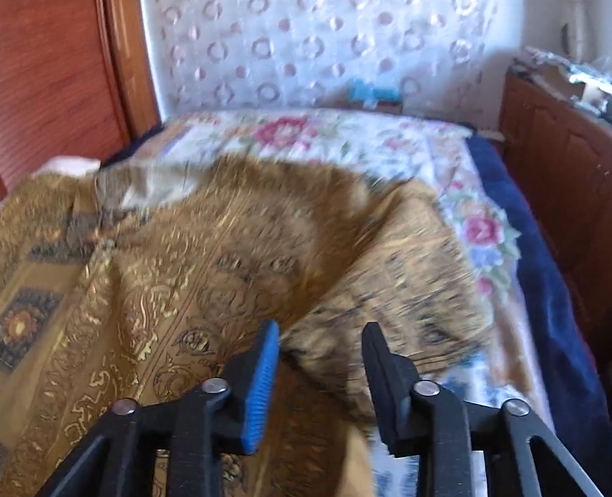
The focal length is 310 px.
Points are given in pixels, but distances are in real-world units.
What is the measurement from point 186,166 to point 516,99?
6.287 feet

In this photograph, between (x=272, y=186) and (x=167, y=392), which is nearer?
(x=167, y=392)

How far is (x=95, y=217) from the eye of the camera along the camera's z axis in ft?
1.008

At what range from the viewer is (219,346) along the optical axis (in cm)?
17.9

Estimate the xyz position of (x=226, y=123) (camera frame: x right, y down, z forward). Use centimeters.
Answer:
(-35.7, -55.6, 125.5)

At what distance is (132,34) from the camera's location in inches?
58.75

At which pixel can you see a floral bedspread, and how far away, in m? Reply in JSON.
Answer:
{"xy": [367, 138], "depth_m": 1.060}

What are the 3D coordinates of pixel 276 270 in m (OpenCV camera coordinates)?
(-0.021, 0.016, 0.219)

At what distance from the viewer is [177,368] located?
0.533 ft

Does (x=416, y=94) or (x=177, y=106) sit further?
(x=177, y=106)

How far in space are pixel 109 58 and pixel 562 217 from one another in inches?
83.29

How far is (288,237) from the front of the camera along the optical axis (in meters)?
0.248

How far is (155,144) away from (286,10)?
1.221 m

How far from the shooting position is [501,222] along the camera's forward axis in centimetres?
66.7

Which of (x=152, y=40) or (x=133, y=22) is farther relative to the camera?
(x=152, y=40)

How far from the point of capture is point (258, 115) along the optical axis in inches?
51.06

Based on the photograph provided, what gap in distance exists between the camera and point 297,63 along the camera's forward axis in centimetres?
171.1

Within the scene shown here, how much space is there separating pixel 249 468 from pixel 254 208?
8.67 inches

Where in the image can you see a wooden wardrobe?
(38, 68)
